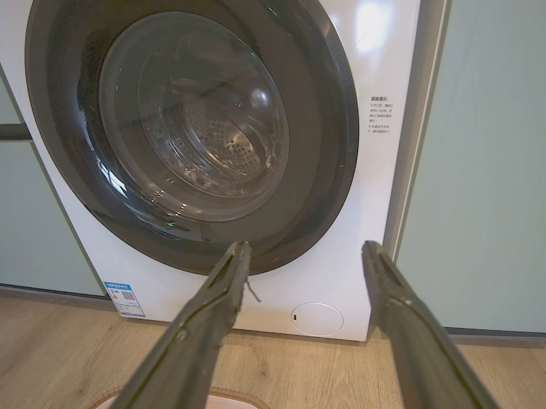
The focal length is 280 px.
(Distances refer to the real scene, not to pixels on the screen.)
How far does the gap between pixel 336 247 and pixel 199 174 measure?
269 mm

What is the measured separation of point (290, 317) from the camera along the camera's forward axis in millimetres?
595

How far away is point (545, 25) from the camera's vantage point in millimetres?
287

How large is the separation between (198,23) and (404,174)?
0.350 meters

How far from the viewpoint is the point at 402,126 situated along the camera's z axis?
1.229 feet

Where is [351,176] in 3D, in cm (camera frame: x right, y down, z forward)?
(10.5, -3.7, 36.5)

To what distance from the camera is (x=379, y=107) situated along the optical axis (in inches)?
14.14

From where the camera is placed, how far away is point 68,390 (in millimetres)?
592

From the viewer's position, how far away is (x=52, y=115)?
435 mm

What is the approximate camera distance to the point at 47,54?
0.389 m

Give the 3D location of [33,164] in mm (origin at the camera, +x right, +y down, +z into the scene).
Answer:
(-432, -73, 535)

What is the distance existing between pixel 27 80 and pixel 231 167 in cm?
31.0

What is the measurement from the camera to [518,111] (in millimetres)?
337

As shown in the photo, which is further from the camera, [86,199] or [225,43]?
[86,199]

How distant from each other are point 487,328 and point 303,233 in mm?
464

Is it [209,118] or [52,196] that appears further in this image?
[52,196]

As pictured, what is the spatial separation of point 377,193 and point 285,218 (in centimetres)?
15.0

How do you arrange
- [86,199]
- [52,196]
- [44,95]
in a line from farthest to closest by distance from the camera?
[52,196]
[86,199]
[44,95]

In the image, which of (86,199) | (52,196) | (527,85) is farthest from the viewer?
(52,196)

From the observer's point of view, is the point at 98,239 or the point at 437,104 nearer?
the point at 437,104

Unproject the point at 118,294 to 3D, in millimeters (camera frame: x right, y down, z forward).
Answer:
(-352, 206, 670)

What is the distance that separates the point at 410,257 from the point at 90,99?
57.3 cm

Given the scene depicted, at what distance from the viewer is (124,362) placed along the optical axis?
0.635m
